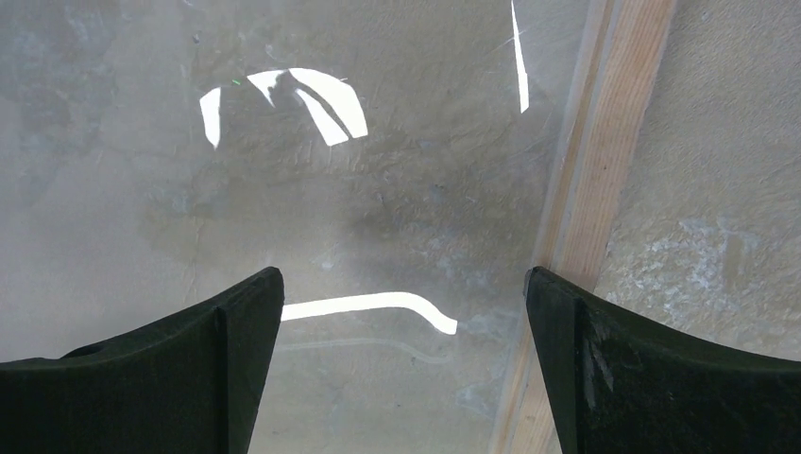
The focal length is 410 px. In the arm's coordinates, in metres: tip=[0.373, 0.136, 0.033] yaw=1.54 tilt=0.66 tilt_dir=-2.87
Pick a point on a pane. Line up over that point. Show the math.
Pane: at (240, 136)
Spot straight below the gripper: (417, 255)
Offset right in the image ≈ -0.075 m
Offset up in the image ≈ 0.049 m
Image right, in the arm's axes = (cos(yaw), sin(yaw)) = (cos(1.54), sin(1.54)) = (0.031, 1.000)
Image up, in the arm's axes = (-sin(yaw), cos(yaw)) = (-1.000, 0.031)
Move = offset right × image right + offset up × image up = -0.075 × (0.031, 1.000) + 0.049 × (-1.000, 0.031) = (-0.051, -0.073) m
Target = tip + move = (0.373, 0.136) + (-0.051, -0.073) = (0.322, 0.063) m
Length of the move = √((-0.051)² + (-0.073)²) = 0.089 m
Lined up before moving (within 0.02 m)? 0.089 ≥ 0.02, so no
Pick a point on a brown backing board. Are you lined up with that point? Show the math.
Brown backing board: at (626, 26)
Spot straight below the gripper: (417, 255)
Offset right in the image ≈ 0.070 m
Offset up in the image ≈ 0.084 m
Image right, in the arm's axes = (cos(yaw), sin(yaw)) = (cos(1.54), sin(1.54)) = (0.031, 1.000)
Image up, in the arm's axes = (-sin(yaw), cos(yaw)) = (-1.000, 0.031)
Move = offset right × image right + offset up × image up = 0.070 × (0.031, 1.000) + 0.084 × (-1.000, 0.031) = (-0.082, 0.073) m
Target = tip + move = (0.373, 0.136) + (-0.082, 0.073) = (0.291, 0.209) m
Length of the move = √((-0.082)² + 0.073²) = 0.110 m
Lined up (within 0.02 m)? 0.110 ≥ 0.02, so no
